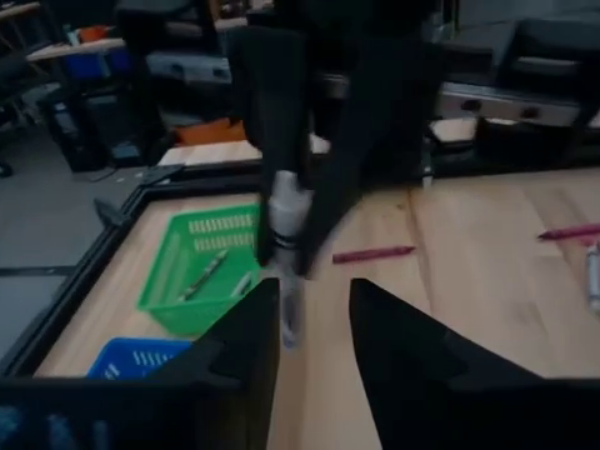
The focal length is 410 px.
1. Which is closest to the camera between the surface at (196, 89) and the surface at (468, 273)?
The surface at (196, 89) is the nearer one.
2. Check whether the distance from the camera to the surface at (266, 341) exceeds 5.6 inches. Return a boolean.
false
3. Can you tell me which is farther away, the surface at (141, 150) or the surface at (429, 118)?
The surface at (141, 150), it's more distant.
4. What's the depth of the surface at (75, 304) in this frame? Answer in inches.
Depth: 18 inches.
5. Taking 37 inches as the threshold, is the surface at (21, 358) beyond it from the camera? Return a boolean.
false
6. If I drew a straight line from the surface at (21, 358) to the surface at (468, 273), how long would it be? Answer in inches.
Straight line: 18 inches.
